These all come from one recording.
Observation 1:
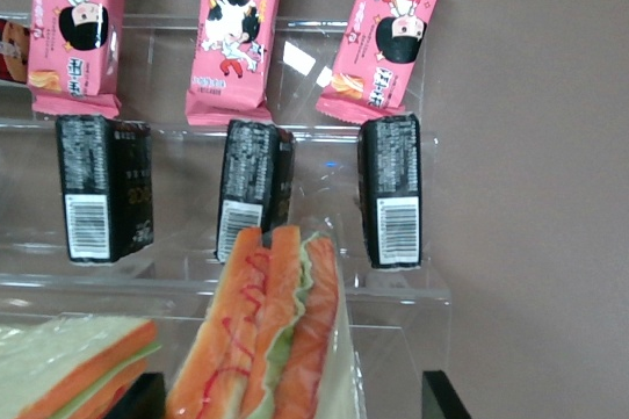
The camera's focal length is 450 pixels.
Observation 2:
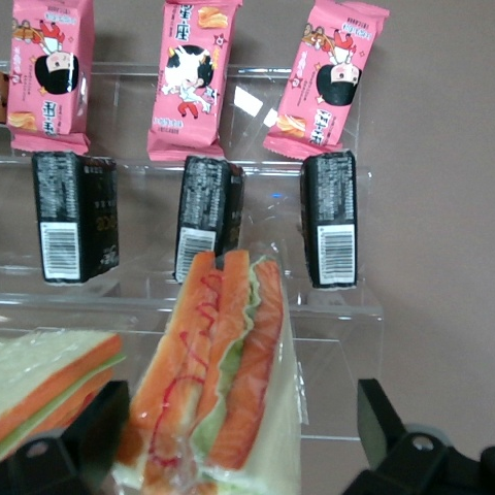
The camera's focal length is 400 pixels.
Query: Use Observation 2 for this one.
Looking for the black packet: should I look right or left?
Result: left
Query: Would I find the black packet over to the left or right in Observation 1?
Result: left
